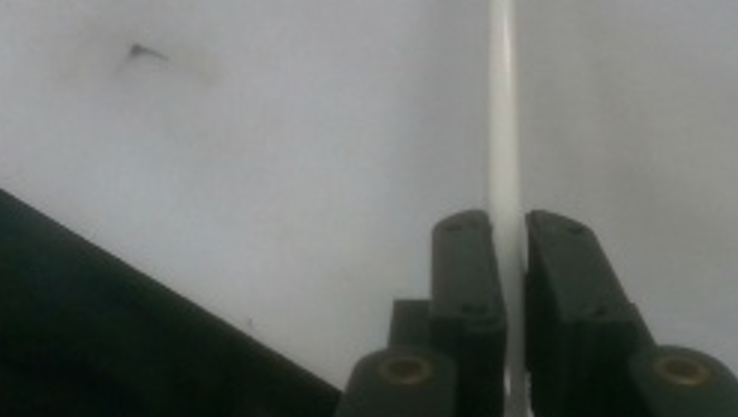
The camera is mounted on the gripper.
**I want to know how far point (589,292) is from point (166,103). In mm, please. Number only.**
122

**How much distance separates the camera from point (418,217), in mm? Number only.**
156

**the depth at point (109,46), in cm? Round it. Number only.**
17

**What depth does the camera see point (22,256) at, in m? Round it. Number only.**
0.17

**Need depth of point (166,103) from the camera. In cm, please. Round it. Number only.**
17

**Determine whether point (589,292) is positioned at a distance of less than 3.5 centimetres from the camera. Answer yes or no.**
No.

